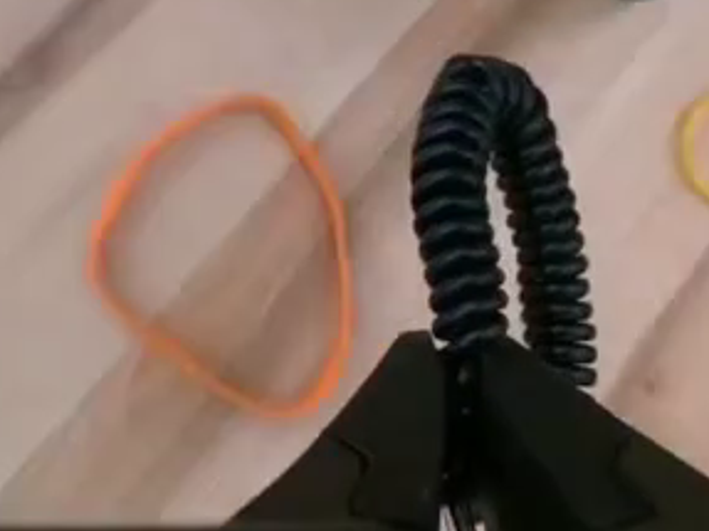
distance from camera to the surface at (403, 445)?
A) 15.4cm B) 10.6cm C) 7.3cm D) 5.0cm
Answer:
C)
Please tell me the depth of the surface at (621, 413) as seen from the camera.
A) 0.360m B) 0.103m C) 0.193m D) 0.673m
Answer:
C)
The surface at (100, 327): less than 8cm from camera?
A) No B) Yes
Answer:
A)
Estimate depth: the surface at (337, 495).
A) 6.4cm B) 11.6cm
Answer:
A)
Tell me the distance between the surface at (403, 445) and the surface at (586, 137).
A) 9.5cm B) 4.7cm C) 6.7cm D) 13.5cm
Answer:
D)
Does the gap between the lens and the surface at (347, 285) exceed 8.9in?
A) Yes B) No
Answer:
B)
